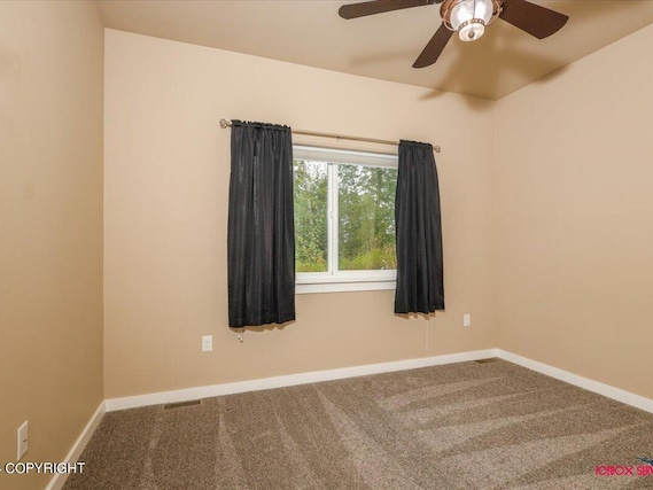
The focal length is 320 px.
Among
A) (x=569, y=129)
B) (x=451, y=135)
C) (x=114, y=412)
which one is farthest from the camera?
(x=451, y=135)

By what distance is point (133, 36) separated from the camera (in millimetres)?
2245

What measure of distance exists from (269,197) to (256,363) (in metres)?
1.30

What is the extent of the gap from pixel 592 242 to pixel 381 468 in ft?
7.62

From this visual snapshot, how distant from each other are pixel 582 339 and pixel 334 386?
2.03 m

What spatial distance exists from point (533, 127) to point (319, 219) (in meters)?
2.16

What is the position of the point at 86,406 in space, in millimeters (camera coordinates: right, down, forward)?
(-1394, 940, 1849)

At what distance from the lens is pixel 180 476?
5.10 ft

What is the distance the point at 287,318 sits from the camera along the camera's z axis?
2.46 metres

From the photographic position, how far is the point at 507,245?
3.20m

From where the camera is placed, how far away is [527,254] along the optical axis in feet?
9.89

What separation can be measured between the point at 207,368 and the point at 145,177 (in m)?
1.47

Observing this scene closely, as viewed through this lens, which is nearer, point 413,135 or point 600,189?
point 600,189

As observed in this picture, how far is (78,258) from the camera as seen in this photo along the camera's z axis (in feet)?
5.73

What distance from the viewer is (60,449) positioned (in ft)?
4.96

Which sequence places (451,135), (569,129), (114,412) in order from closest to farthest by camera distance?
(114,412)
(569,129)
(451,135)

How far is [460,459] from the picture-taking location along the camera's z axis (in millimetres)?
1679

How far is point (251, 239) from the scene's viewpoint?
2370 mm

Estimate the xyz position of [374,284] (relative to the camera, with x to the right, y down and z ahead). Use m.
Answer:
(0.43, 0.35, 2.87)

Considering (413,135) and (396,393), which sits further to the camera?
(413,135)

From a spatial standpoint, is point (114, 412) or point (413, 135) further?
point (413, 135)

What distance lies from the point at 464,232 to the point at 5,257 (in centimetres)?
326

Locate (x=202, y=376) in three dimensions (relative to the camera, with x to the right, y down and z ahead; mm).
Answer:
(-929, 988, 2385)
